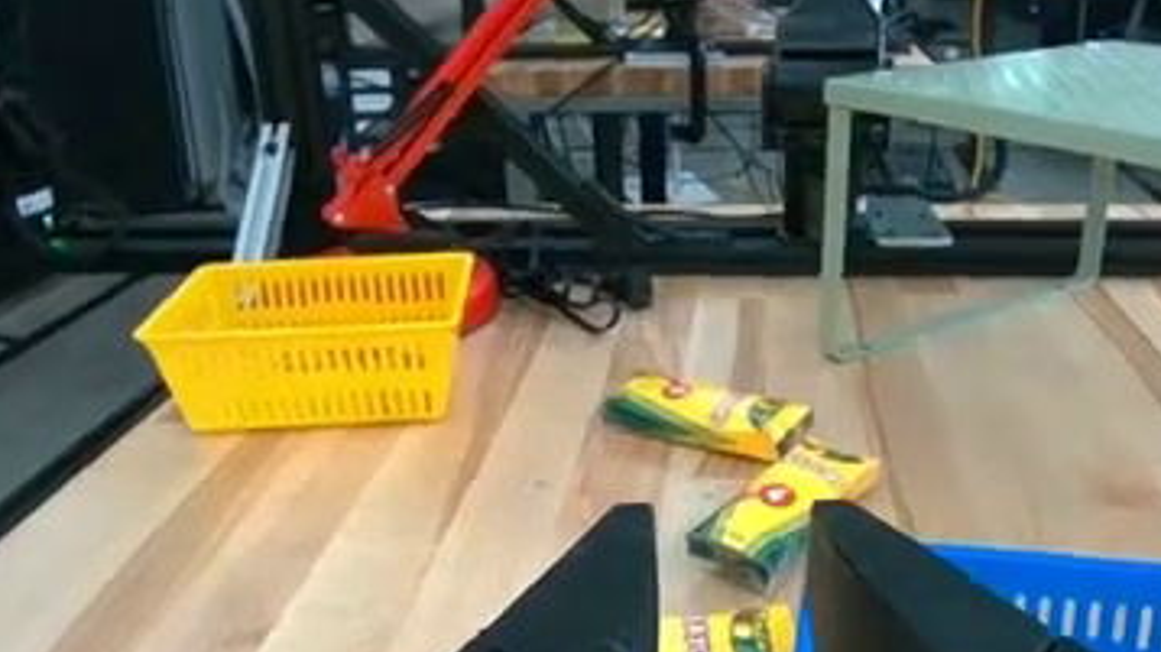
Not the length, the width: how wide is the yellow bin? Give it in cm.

14.6 centimeters

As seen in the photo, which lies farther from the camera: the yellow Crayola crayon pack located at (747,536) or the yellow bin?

the yellow bin

